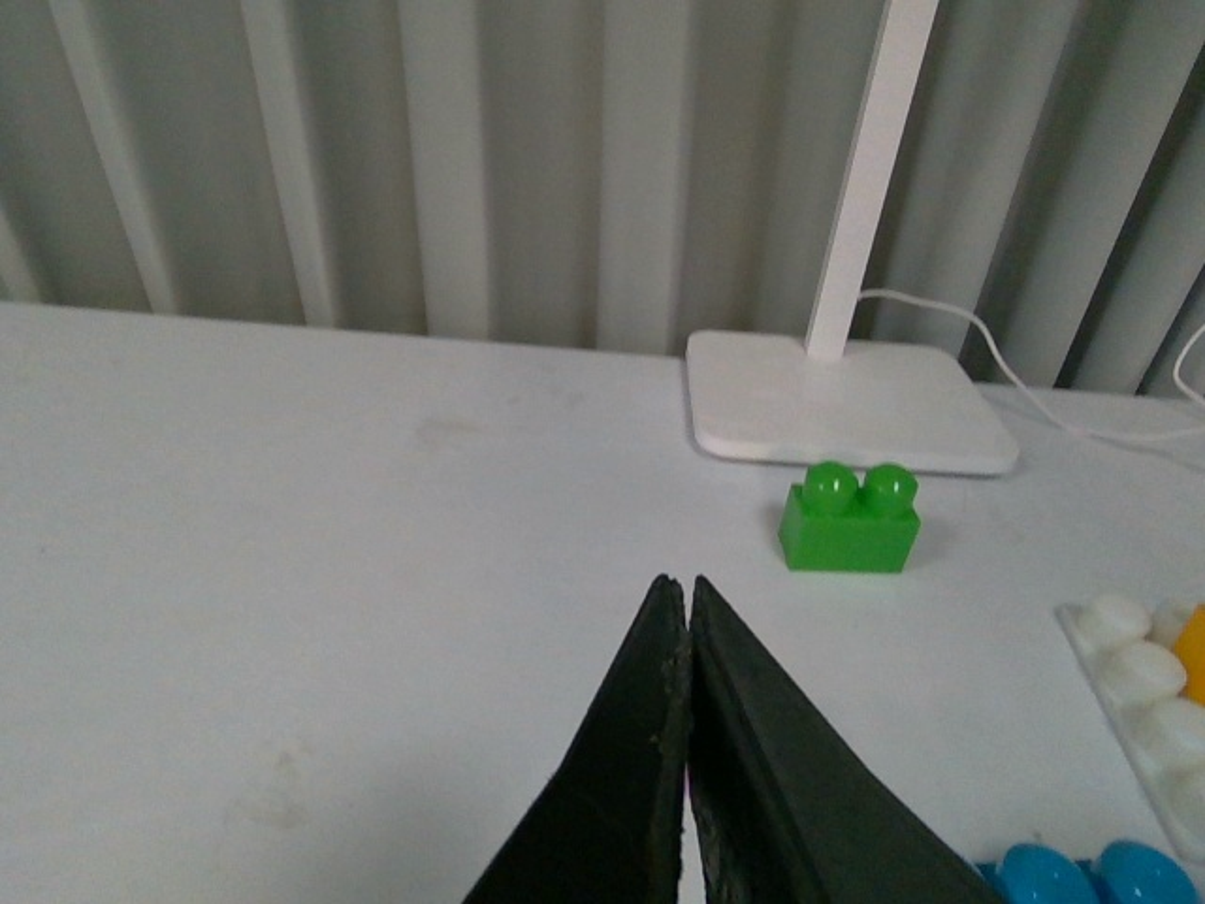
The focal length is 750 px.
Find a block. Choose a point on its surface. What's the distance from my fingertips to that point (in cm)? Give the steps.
Where the fingertips would meet: at (678, 599), depth ≈ 10.2 cm
Block: at (838, 526), depth ≈ 39.2 cm
Ahead = object depth - fingertip depth = 39.2 - 10.2 = 29.0 cm
Right of the fingertips ≈ 11.3 cm
Down from the fingertips ≈ 1.5 cm
Total distance = √(ahead² + right² + down²) = √(29.0² + 11.3² + 1.5²) = 31.2 cm
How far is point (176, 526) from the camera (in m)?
0.422
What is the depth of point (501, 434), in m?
0.516
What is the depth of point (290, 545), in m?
0.414
